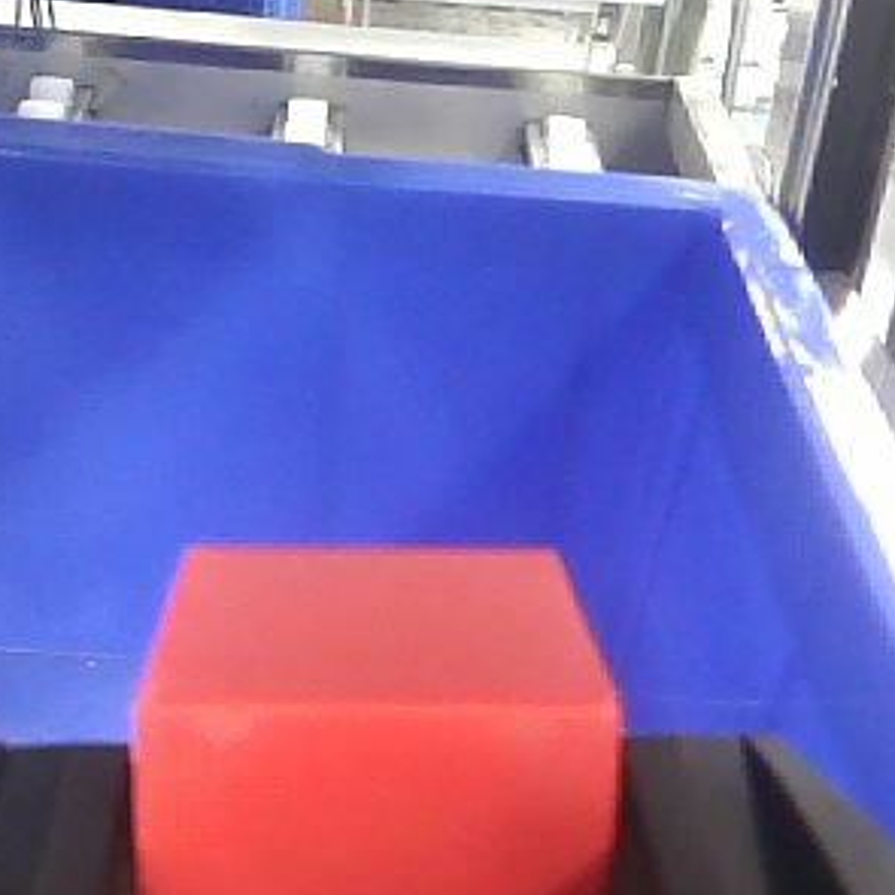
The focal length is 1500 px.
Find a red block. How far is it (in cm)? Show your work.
Location: (380, 729)
Edges: (138, 834), (614, 834)
Apparent span = 614 − 138 = 476 px
Actual span ≈ 3.3 cm
Distance from the camera = focal length × actual span ÷ apparent span = 1500 × 3.3 ÷ 476 = 10.4 cm
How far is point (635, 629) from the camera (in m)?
0.419
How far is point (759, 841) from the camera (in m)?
0.099
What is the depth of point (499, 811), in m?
0.103
